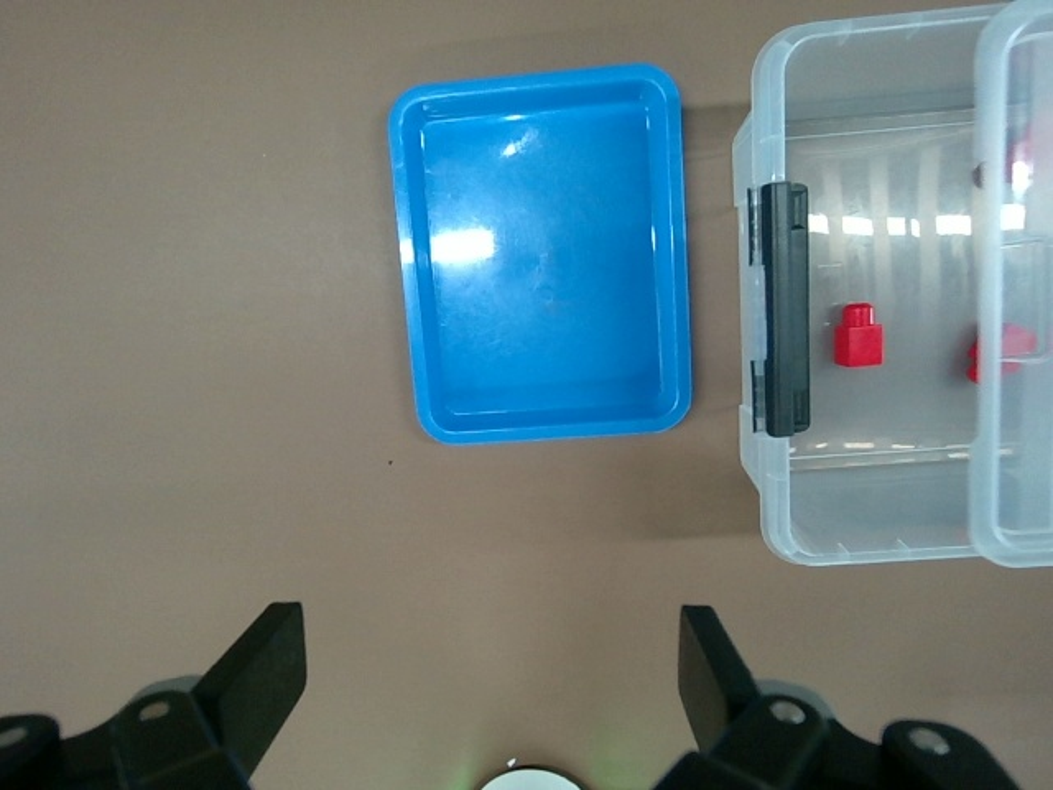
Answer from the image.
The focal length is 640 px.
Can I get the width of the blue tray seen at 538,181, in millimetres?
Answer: ~266 mm
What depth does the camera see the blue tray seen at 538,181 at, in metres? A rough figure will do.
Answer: ~0.61 m
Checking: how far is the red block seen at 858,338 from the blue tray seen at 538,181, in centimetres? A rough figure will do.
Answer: ~33 cm
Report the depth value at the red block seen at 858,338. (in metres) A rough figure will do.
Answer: ~0.58 m
